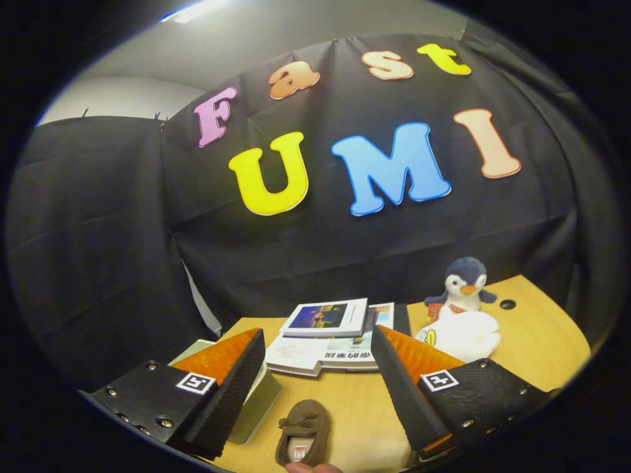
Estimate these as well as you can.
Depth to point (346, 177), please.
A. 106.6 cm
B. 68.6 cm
B
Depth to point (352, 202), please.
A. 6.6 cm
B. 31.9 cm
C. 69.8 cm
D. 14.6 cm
C
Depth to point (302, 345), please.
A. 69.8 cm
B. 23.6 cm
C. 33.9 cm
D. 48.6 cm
D
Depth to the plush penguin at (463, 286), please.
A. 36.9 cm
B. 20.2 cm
A
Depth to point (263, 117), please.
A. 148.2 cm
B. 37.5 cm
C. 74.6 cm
C
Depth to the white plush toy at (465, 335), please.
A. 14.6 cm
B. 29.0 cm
B
